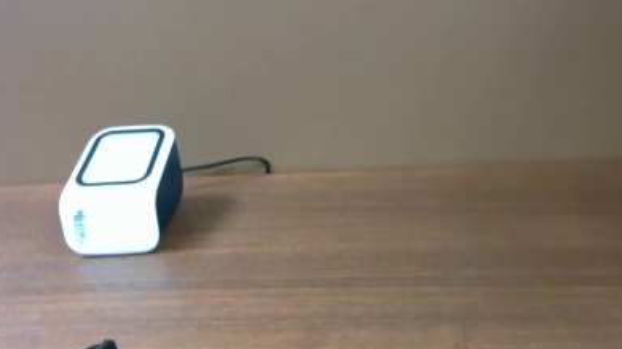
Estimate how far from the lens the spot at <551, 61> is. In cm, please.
55 centimetres.
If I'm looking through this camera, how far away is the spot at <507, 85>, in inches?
22 inches.
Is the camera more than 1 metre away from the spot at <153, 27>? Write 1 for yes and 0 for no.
0
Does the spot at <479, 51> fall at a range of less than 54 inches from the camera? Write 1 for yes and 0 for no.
1
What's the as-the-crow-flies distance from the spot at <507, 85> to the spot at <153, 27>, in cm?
40 centimetres.
